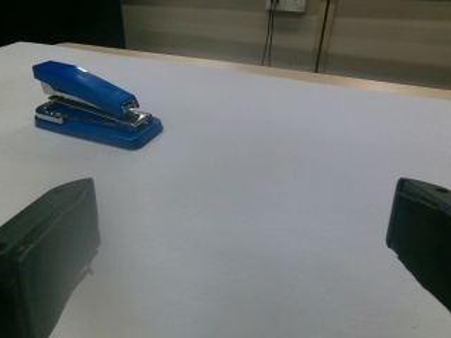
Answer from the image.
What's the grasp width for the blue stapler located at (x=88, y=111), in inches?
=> 2 in
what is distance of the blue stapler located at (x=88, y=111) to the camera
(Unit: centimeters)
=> 29 cm
